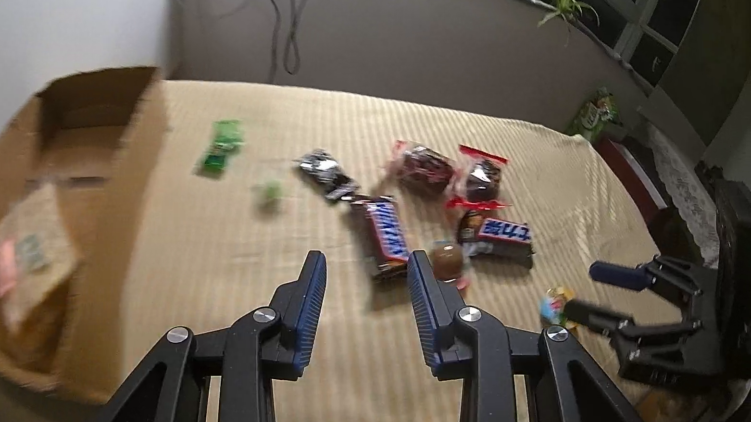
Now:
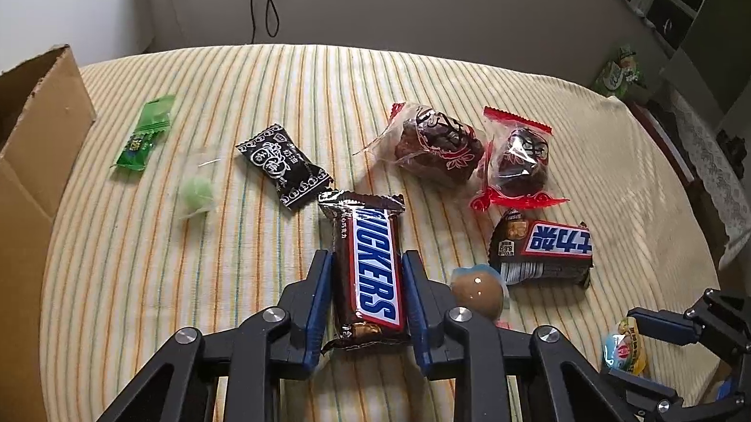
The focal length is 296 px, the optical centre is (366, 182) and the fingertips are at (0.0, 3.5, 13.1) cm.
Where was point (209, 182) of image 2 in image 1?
[277, 181]
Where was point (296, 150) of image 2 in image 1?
[336, 165]
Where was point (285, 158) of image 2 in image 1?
[328, 170]
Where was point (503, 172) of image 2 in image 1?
[468, 187]
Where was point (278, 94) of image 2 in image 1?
[318, 128]
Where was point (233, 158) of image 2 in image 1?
[293, 167]
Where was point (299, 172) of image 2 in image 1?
[338, 180]
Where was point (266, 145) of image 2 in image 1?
[315, 161]
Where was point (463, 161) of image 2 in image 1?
[440, 178]
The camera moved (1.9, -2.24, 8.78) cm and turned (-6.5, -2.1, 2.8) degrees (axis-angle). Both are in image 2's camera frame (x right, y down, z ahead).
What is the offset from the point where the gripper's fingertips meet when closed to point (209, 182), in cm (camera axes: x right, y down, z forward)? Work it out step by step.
Match in image 1: (277, 181)
Lens distortion: too large to triangulate
Depth by eye: about 13.7 cm
Right of the camera: about -8.0 cm
Down from the camera: about 0.0 cm
From the fingertips = (right, down, depth) - fingertips = (-8.0, 0.0, 13.7) - (0.0, 3.5, 13.1) = (-8.0, -3.5, 0.6) cm
Would closing now pinch that exact spot? no
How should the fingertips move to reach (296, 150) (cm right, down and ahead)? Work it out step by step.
Match in image 1: (336, 165)
Lens distortion: small
Corrected for the turn = (336, 165) rotated by (6.5, 2.1, -2.8) degrees = (345, 132)
Shift in x = 345 - 296 = 49 px
Pixels from centre = 345 - 366 = -21 px
Depth = (focal length * move right - pixels from centre * move ahead) / shift = (296 * 1.9 - (-21) * 8.78) / 49 = (562.4 - (-184.38)) / 49 = 746.78 / 49 = 15.2 cm
Right of the camera = (x - centre x) * depth / focal length = (296 - 366) * 15.2 / 296 = -3.6 cm
Down from the camera = (y - centre y) * depth / focal length = (150 - 182) * 15.2 / 296 = -1.6 cm
From the fingertips = (right, down, depth) - fingertips = (-3.6, -1.6, 15.2) - (0.0, 3.5, 13.1) = (-3.6, -5.1, 2.1) cm
Would closing now pinch that exact spot? no
